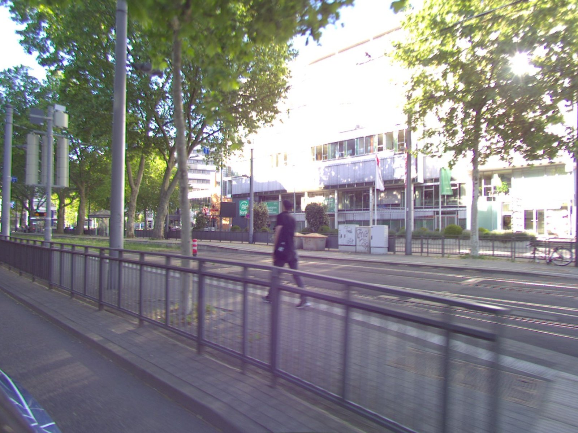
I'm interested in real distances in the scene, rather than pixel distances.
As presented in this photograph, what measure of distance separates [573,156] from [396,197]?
3261 centimetres

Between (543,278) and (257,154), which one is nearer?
(543,278)

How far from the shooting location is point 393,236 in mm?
17890

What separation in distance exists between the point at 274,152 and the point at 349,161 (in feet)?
48.2

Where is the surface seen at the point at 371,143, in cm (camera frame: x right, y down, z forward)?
(1045, -908, 4533)

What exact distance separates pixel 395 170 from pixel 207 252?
2838 cm

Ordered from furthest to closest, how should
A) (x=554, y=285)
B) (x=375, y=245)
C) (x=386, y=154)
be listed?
(x=386, y=154) > (x=375, y=245) > (x=554, y=285)

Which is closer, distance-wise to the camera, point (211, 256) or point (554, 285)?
point (554, 285)

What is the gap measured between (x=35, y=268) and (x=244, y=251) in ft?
36.4

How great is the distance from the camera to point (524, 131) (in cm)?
1256

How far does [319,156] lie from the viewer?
53.6 meters

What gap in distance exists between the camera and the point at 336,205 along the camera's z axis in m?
48.8

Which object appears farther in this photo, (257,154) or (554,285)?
(257,154)

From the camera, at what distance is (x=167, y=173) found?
30664mm

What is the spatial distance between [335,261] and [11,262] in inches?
421

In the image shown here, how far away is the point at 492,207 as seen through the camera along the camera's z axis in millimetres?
36523

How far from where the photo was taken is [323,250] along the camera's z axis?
2053 centimetres

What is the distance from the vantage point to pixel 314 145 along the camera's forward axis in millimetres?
51499

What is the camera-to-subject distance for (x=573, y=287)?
8.81 metres

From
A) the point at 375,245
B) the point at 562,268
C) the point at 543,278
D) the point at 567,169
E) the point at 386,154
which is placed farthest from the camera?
the point at 386,154

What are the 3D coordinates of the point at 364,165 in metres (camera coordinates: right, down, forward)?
(9.61, -6.29, 45.44)

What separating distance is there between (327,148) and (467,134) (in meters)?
33.6

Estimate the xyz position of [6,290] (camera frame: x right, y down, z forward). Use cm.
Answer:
(-575, 147, 760)
